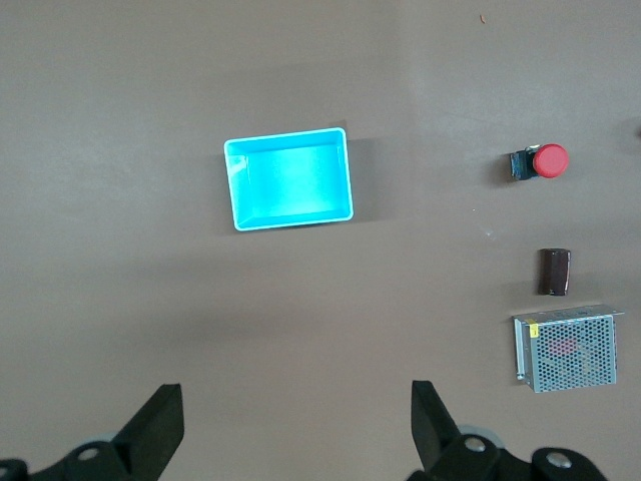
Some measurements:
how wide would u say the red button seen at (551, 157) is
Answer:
Approximately 1.5 in
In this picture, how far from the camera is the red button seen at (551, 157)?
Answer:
Approximately 17.4 in
